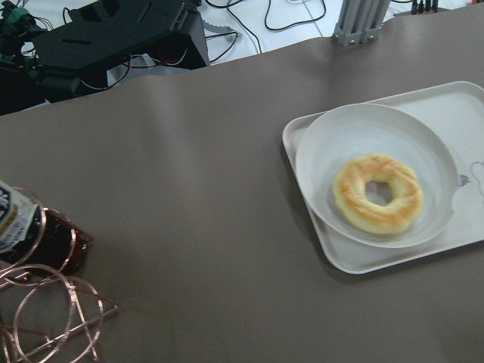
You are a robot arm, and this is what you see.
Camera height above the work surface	42.0 cm
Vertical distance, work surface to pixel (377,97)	0.0 cm
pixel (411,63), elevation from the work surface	0.0 cm
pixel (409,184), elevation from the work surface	3.2 cm
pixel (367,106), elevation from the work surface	2.4 cm
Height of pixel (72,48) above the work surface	2.6 cm
